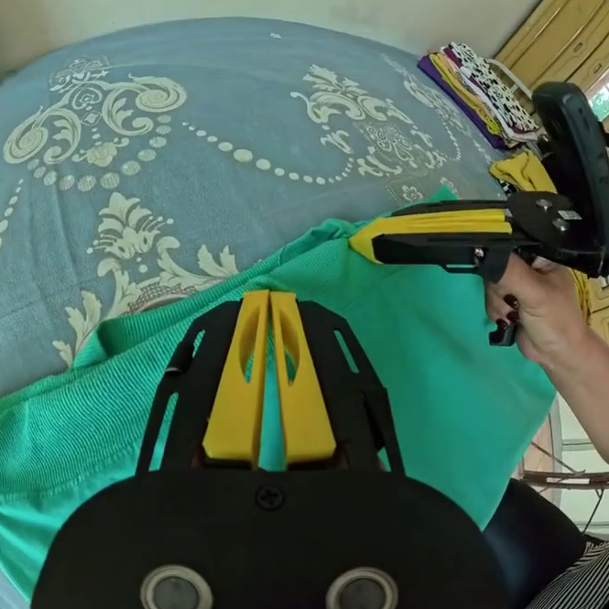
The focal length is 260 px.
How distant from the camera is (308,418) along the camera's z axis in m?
0.07

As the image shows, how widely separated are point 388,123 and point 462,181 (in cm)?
17.4

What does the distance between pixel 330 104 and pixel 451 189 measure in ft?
0.78

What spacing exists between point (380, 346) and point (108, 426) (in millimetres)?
219

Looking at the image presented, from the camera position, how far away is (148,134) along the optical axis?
0.683ft

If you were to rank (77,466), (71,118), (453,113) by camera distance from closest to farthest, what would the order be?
(77,466) < (71,118) < (453,113)

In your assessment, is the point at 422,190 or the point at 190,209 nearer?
the point at 190,209

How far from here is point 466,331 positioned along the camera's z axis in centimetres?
26.7

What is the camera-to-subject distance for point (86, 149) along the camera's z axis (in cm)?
17.8

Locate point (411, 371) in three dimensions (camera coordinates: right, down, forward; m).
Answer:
(0.100, 0.061, 0.225)

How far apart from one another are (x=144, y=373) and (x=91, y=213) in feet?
0.51

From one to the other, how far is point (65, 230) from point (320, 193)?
25.6 centimetres

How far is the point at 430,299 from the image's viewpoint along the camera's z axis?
25.7cm

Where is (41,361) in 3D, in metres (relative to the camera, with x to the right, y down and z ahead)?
(-0.199, 0.045, 0.126)

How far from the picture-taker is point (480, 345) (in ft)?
0.88

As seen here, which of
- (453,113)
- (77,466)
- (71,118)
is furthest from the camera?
(453,113)

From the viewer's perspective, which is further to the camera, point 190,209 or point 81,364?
point 190,209

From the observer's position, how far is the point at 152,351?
14.6 cm

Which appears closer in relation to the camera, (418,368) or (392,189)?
(418,368)

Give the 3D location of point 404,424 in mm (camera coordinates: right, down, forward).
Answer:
(91, 105, 206)

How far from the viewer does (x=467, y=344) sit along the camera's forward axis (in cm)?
26.1

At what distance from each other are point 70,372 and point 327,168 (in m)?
0.32

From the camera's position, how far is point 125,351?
0.471 feet
